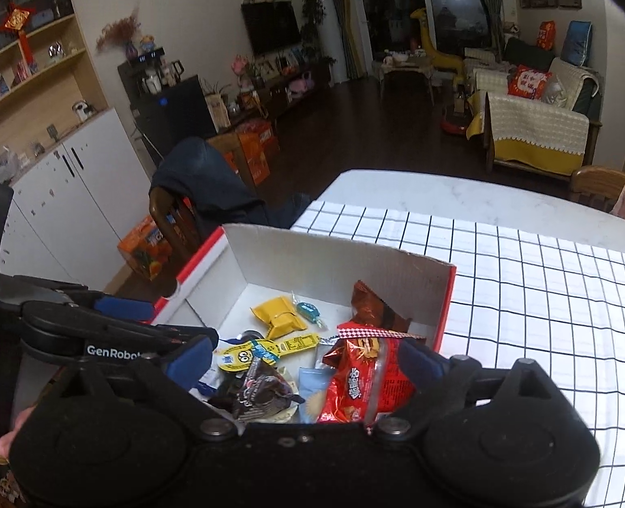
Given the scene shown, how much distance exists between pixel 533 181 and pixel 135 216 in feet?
8.24

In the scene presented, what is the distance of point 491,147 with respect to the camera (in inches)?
61.93

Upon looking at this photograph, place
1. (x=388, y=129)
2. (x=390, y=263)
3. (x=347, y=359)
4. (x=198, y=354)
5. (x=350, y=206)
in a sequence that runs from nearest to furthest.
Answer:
(x=198, y=354) < (x=347, y=359) < (x=390, y=263) < (x=350, y=206) < (x=388, y=129)

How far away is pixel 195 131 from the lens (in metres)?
1.92

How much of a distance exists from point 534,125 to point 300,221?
5.550 ft

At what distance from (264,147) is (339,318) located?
2157 millimetres

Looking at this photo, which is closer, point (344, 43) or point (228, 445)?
point (228, 445)

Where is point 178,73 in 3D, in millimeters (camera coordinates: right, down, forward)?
(-931, -1294, 1710)

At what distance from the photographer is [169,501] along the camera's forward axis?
0.03 metres

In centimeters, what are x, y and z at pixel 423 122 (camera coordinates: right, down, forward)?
(99.4, -118.5, 240.4)

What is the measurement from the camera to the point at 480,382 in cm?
7.6

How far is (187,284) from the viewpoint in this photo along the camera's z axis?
12.69 inches

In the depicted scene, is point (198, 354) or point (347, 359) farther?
point (347, 359)

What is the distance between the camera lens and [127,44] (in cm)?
142.5

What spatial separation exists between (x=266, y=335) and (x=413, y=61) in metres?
3.39

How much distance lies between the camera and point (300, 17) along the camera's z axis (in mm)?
3153

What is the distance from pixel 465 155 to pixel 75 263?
2.57 metres

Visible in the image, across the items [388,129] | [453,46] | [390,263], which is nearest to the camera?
[390,263]

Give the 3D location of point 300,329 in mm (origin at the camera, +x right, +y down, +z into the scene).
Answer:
(-14, 89, 352)

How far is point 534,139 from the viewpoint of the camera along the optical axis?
135.7 cm

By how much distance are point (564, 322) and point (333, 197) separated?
43.4 cm

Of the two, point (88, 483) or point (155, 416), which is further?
point (155, 416)

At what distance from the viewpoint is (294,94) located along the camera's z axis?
10.128 feet
